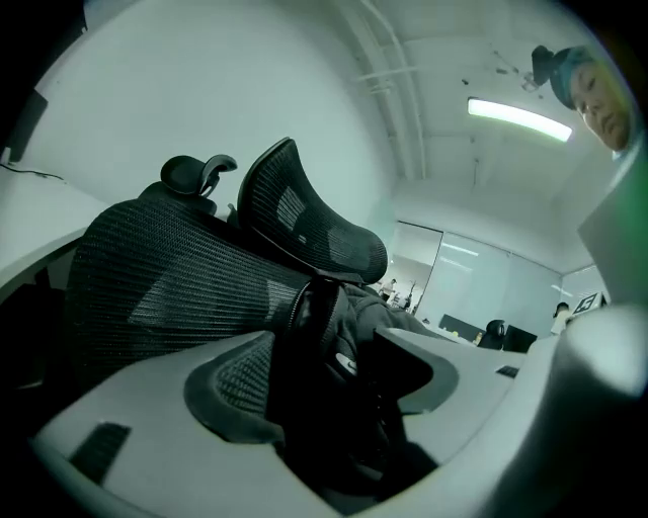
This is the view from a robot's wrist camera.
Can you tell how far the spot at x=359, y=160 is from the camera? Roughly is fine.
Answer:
1.9 metres
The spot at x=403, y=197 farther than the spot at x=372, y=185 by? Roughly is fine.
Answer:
0.8 metres
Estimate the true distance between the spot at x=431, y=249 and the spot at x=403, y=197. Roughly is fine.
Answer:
1.3 metres
